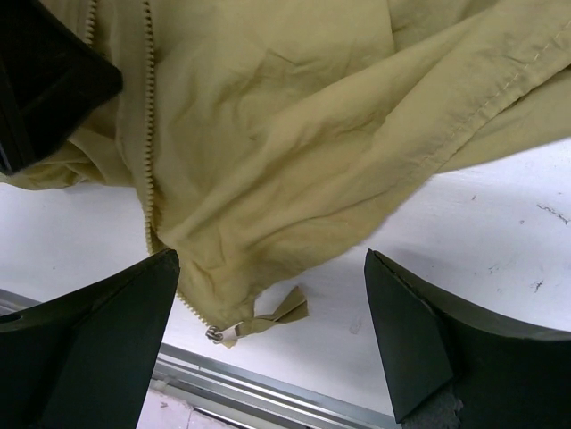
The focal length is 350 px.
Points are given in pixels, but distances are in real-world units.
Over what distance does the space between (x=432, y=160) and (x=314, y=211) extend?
61 millimetres

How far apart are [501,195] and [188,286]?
0.613 feet

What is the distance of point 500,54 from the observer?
0.136 metres

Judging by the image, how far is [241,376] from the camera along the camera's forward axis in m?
0.244

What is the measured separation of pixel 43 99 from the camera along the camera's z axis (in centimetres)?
14.9

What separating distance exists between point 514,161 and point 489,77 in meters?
0.043

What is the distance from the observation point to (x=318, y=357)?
0.219 m

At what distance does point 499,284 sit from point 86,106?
226 millimetres

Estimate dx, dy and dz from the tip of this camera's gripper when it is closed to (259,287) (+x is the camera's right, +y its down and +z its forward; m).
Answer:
(-0.010, 0.025, 0.067)

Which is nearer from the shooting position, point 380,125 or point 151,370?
point 151,370

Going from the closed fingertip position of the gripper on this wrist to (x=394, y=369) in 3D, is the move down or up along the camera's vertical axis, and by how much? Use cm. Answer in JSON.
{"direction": "down", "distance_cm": 3.1}

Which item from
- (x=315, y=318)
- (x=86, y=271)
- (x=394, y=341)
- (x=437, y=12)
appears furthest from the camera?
(x=86, y=271)

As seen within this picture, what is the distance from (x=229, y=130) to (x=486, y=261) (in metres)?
0.150

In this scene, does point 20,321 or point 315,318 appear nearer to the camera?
point 20,321

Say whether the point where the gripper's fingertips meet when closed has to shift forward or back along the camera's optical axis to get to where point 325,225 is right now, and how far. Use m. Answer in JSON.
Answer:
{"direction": "forward", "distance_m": 0.039}

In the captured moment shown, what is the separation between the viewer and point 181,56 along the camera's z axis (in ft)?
0.604

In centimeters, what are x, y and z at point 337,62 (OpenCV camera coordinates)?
(2.4, -7.2, 15.8)

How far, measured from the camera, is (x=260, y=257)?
20.8 centimetres

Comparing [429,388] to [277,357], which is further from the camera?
[277,357]

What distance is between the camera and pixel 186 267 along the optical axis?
223 millimetres

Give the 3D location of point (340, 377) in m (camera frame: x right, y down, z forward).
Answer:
(0.034, 0.099, 0.218)

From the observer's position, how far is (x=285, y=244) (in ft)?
0.651

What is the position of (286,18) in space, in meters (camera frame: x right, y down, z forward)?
(0.000, -0.091, 0.157)

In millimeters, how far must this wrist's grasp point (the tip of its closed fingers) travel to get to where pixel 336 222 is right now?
53

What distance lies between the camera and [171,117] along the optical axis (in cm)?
19.0

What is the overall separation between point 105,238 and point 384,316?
20.8cm

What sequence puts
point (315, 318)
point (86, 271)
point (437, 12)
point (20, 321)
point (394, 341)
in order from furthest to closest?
1. point (86, 271)
2. point (315, 318)
3. point (437, 12)
4. point (394, 341)
5. point (20, 321)
